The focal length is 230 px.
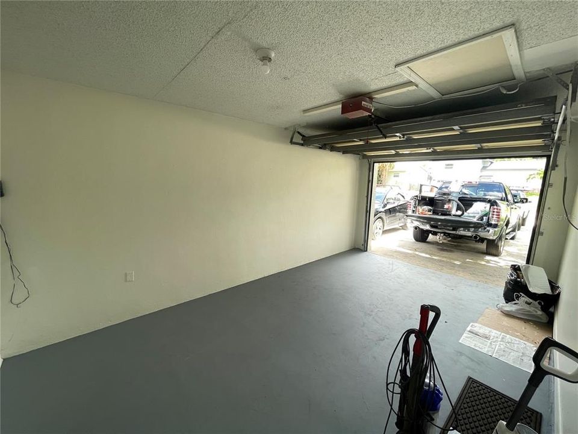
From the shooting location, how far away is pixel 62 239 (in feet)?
6.66

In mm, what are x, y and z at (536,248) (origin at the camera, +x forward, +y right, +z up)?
(3039, 3248, -414)

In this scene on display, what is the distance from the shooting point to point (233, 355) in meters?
1.99

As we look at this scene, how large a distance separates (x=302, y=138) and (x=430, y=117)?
1832 mm

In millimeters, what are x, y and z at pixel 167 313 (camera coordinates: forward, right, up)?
(2592, -1363, -1080)

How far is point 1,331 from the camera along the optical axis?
1848 mm

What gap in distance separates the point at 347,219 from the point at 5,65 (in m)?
4.87

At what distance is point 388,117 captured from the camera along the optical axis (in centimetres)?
293

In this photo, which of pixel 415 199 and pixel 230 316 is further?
pixel 415 199

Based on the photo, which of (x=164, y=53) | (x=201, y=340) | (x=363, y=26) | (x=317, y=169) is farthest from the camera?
(x=317, y=169)

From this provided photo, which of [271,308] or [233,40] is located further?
[271,308]

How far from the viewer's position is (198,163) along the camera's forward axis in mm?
2732

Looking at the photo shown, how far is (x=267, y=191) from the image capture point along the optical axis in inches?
136

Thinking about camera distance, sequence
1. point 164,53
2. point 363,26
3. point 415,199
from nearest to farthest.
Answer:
point 363,26, point 164,53, point 415,199

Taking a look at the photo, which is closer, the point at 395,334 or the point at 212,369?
the point at 212,369

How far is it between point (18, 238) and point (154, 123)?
4.83 ft

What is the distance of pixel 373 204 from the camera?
16.9ft

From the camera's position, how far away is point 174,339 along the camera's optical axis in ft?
7.13

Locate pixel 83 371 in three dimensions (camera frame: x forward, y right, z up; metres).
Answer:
(1.78, -1.58, -1.18)

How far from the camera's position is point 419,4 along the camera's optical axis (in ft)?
3.30

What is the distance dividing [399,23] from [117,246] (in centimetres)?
282

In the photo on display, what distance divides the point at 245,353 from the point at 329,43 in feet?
7.73

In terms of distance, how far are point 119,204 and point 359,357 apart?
2646 millimetres
